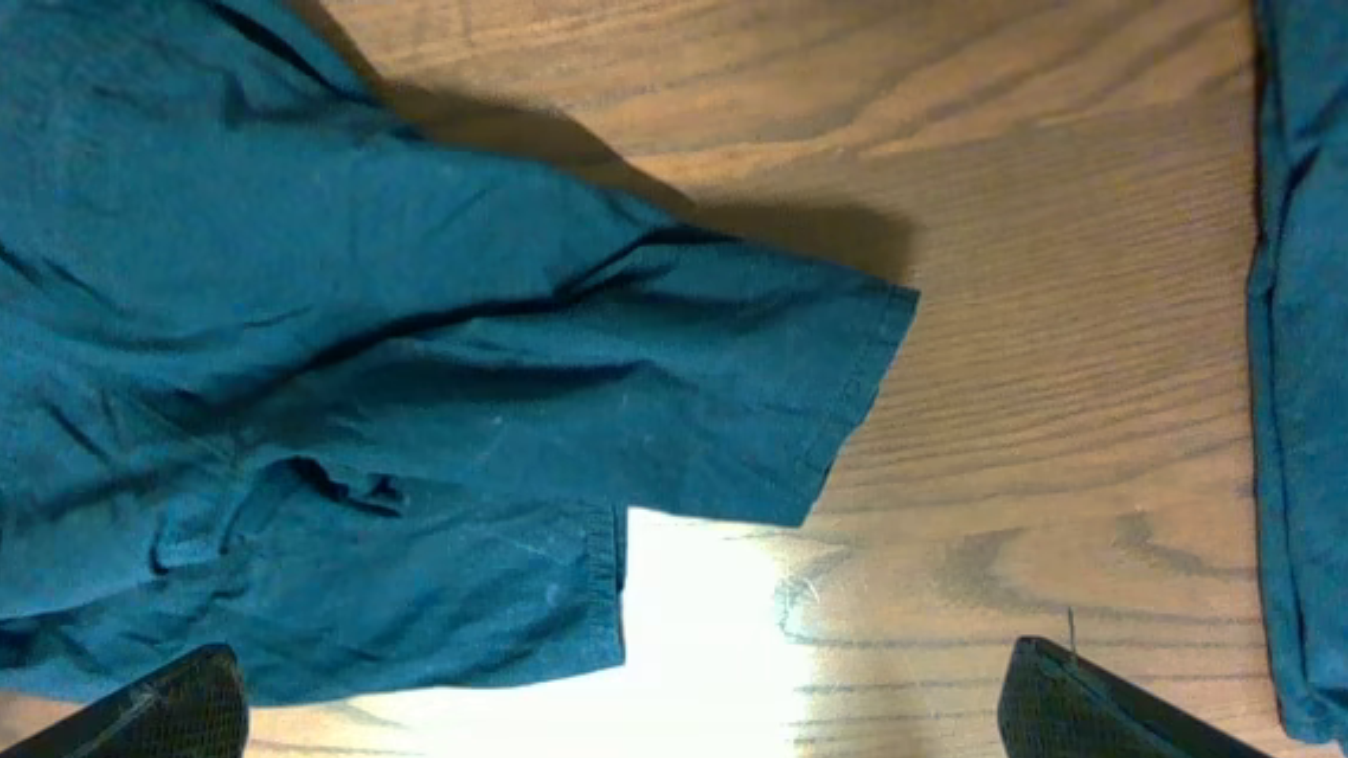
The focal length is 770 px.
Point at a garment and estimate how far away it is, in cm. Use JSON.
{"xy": [299, 363], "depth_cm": 36.9}
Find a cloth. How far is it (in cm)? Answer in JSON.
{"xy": [1316, 280], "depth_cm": 31.7}
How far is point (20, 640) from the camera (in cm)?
39.7
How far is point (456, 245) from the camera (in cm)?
33.2
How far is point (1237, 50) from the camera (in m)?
0.322
